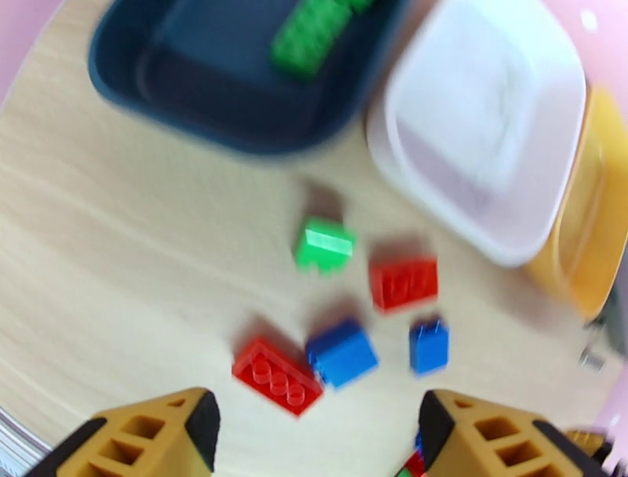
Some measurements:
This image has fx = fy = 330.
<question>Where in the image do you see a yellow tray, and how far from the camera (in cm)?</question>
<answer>(x=589, y=260), 28.6 centimeters</answer>
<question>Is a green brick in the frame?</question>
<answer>yes</answer>
